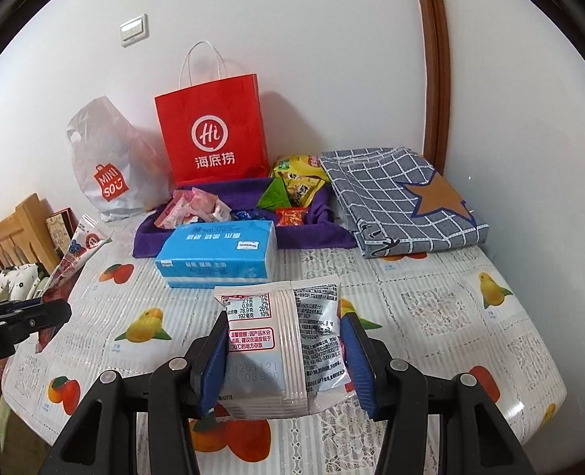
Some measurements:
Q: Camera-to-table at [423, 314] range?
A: 25.5 cm.
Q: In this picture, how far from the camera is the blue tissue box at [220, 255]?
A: 28.7 cm.
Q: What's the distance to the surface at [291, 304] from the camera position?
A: 10.7 cm.
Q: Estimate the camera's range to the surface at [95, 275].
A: 35.3 cm.
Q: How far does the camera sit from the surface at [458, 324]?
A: 23.4 cm.
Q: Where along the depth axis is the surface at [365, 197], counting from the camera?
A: 43.1 cm.
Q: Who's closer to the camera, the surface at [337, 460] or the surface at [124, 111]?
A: The surface at [337, 460].
